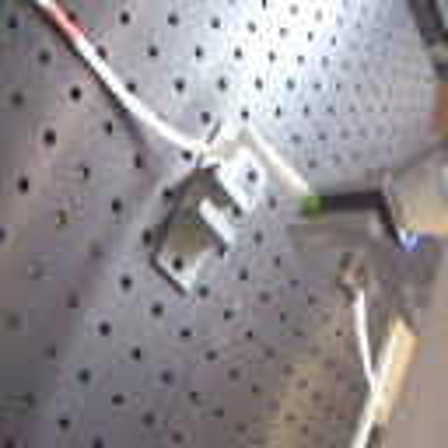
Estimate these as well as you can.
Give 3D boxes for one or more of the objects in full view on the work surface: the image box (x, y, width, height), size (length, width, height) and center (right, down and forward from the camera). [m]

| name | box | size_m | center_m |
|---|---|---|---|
| gray metal bracket | [154, 147, 112, 143] | [0.098, 0.043, 0.029] | [-0.001, -0.009, 0.236] |

